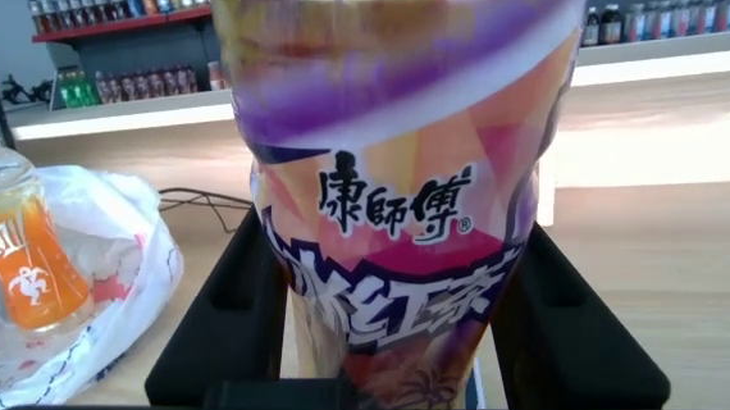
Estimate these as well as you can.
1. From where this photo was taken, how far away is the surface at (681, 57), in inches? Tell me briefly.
Maybe 16.6 in.
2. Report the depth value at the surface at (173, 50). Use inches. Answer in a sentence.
I'd say 75.4 in.
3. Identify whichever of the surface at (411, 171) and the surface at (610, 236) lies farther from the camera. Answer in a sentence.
That's the surface at (610, 236).
